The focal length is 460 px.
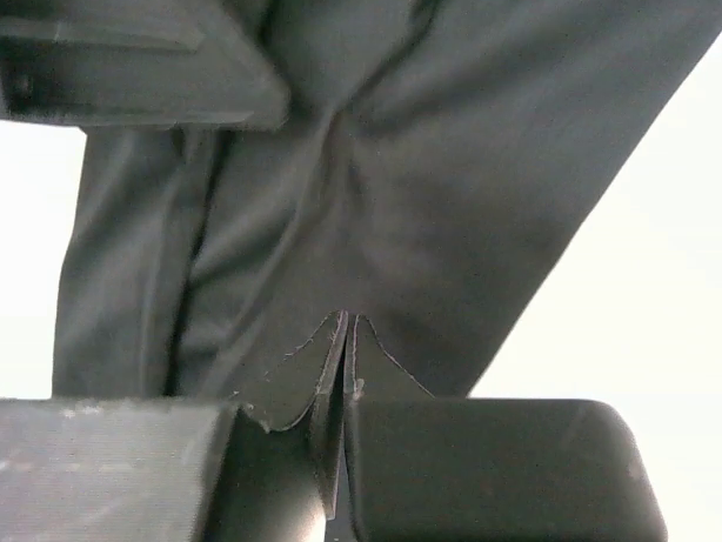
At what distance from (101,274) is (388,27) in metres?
0.216

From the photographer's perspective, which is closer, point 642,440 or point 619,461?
point 619,461

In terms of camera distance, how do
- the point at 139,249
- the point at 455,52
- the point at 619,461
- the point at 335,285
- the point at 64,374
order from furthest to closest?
the point at 64,374, the point at 139,249, the point at 335,285, the point at 455,52, the point at 619,461

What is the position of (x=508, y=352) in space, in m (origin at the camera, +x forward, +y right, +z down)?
(0.184, 0.059, 0.033)

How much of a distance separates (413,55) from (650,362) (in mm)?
143

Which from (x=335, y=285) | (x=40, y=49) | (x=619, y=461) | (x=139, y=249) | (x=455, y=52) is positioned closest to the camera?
(x=619, y=461)

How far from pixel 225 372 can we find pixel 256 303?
0.160ft

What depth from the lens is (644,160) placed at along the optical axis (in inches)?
5.92

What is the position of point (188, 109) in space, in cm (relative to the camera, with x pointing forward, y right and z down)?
(16.3, -6.1, -5.7)

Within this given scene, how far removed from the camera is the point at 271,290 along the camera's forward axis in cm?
22.6

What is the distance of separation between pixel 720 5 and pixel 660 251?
7.5 cm

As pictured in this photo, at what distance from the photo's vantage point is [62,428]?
0.034m

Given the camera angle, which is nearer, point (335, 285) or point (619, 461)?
point (619, 461)

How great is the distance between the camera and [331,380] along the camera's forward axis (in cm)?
10.0

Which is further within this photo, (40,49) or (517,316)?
(517,316)

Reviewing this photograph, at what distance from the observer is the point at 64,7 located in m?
0.137

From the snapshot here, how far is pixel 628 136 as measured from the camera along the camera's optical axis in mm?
151

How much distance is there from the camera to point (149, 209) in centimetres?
24.7

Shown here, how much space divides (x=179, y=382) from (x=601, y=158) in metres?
0.243

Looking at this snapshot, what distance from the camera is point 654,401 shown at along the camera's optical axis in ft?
0.544

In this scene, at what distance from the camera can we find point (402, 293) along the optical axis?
0.648ft

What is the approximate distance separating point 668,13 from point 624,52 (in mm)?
15

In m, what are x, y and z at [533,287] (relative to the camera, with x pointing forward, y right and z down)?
(0.175, 0.066, 0.006)
